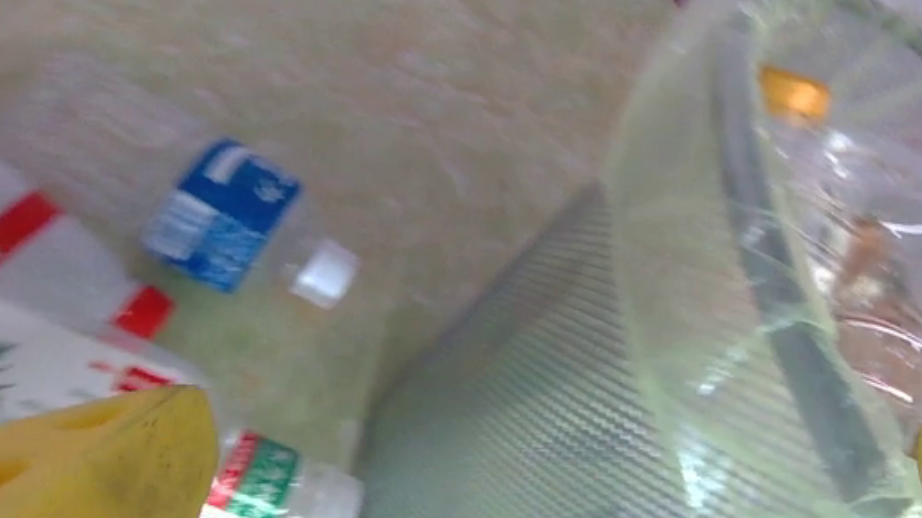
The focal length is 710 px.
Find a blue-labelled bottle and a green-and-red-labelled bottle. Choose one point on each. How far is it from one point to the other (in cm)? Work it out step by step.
Blue-labelled bottle: pixel (224, 222), depth ~ 31.1 cm
Green-and-red-labelled bottle: pixel (269, 506), depth ~ 27.1 cm
Offset across the image ~ 11.1 cm
Depth offset = 31.1 - 27.1 = 4.0 cm
Total distance = sqrt(offset across the image**2 + depth offset**2) = sqrt(11.1**2 + 4.0**2) = 11.8 cm
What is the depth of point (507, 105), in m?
0.56
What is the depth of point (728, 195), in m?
0.16
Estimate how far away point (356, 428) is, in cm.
35.5
